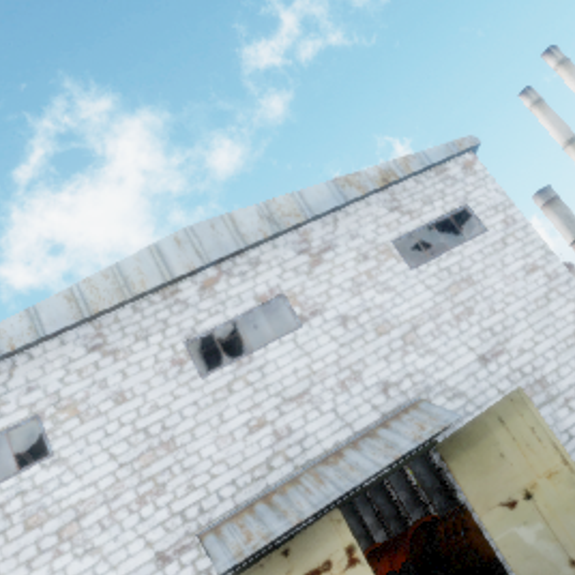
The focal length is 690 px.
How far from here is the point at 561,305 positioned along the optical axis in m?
19.4

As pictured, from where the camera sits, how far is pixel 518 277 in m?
19.6

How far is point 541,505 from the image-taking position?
15950mm

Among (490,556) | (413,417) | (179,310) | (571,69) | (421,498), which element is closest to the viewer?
(413,417)

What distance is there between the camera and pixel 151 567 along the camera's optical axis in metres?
15.9

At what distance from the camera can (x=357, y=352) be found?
18.2 m

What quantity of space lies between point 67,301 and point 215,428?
15.7 ft

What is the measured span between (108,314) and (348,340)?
613 cm

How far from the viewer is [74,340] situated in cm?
1764

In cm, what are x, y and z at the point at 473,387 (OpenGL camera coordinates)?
(486, -247, -1817)

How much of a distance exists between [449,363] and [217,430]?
6.13 meters

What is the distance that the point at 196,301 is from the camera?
1836 centimetres

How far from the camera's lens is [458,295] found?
19.2 metres

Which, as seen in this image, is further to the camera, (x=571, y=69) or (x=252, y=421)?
(x=571, y=69)

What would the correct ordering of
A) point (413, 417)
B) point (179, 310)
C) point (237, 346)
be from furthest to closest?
1. point (237, 346)
2. point (179, 310)
3. point (413, 417)

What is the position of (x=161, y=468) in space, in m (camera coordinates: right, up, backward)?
(-2.74, -3.91, -16.68)

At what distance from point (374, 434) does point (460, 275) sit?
5.29 m

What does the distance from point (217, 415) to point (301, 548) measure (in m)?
3.55

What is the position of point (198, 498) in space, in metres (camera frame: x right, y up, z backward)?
(-1.89, -4.52, -16.50)

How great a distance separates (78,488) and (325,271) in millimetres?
7782

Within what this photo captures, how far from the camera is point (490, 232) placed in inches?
794

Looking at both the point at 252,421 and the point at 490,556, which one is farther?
the point at 490,556

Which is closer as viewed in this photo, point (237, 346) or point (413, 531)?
point (237, 346)
